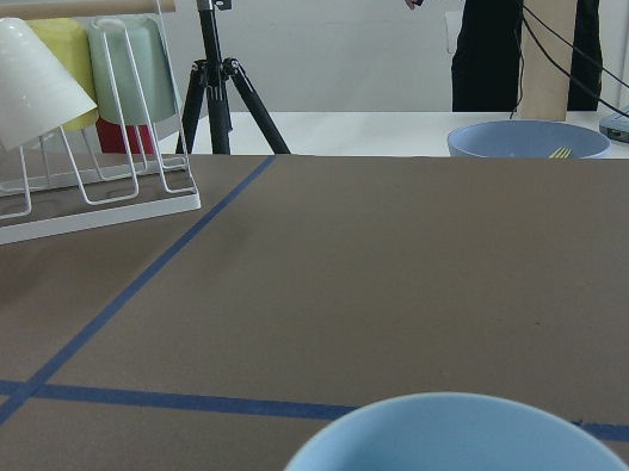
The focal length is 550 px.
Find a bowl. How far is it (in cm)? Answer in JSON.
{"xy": [499, 138], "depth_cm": 76.7}
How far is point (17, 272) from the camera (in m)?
0.394
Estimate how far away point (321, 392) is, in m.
0.270
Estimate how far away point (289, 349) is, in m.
0.302
